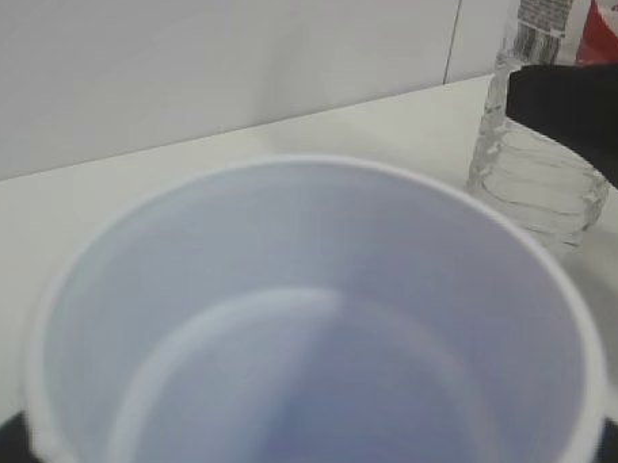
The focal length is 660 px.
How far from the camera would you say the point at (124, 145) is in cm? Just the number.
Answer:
43.5
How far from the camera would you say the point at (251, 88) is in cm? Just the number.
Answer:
46.4
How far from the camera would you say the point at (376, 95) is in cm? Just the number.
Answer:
53.2
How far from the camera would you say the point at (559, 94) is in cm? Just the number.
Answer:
25.8
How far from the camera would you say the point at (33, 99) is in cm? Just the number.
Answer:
38.8
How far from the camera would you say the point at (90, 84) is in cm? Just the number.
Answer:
40.1
